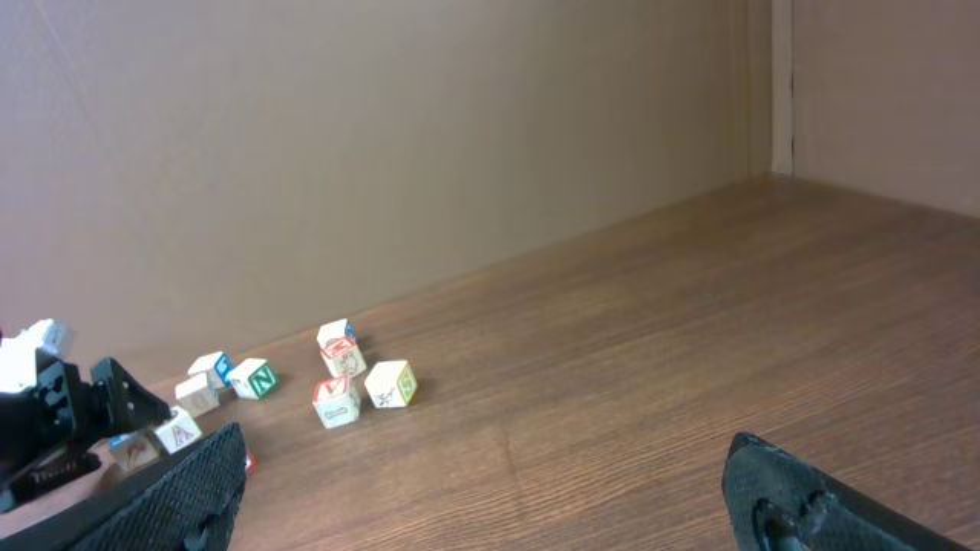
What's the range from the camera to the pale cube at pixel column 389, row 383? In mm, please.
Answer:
around 424mm
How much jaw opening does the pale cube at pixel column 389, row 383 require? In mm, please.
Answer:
around 42mm
